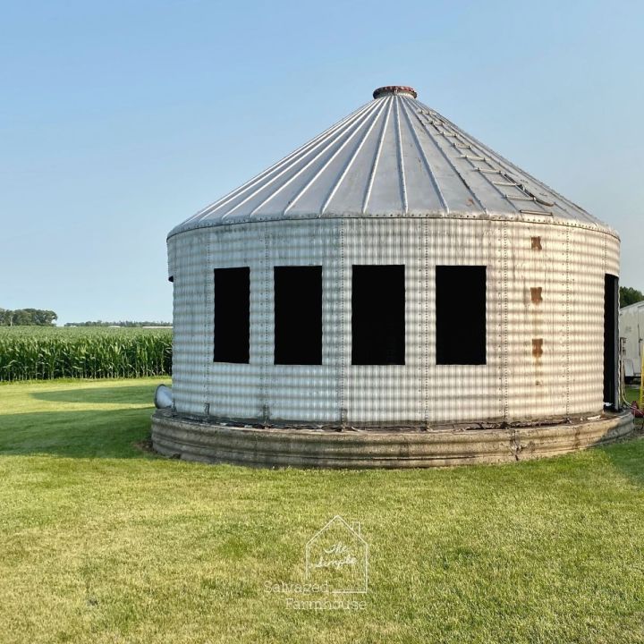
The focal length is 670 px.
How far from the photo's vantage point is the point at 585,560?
211 inches

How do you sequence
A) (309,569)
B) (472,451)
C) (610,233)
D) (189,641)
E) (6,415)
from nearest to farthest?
(189,641), (309,569), (472,451), (610,233), (6,415)

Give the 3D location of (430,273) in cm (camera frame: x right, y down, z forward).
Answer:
(144, -65, 893)

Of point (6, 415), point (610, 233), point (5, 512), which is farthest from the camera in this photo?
point (6, 415)

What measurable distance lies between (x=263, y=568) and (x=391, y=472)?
3266 mm

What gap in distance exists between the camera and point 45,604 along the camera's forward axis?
4.78 metres

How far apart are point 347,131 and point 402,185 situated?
2937mm

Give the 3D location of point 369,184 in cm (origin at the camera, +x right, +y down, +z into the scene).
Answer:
(69, -198, 973)

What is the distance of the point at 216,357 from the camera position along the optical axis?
33.0 ft

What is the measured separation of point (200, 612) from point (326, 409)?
4.56 meters

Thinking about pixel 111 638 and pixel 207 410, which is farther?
pixel 207 410

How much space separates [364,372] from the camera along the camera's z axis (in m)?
8.92

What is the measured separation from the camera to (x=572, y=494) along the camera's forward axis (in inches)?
286

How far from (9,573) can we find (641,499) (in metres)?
6.07

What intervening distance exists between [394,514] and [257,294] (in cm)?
395

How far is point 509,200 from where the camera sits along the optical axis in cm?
968

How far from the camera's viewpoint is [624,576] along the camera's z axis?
16.5 ft

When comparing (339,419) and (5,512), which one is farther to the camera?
(339,419)

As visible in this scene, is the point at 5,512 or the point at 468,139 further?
the point at 468,139

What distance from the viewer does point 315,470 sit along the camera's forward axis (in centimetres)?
859

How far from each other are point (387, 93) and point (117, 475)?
880 cm

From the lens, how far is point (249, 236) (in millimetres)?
9500

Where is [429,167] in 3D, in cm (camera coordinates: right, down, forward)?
(164, -235, 1027)
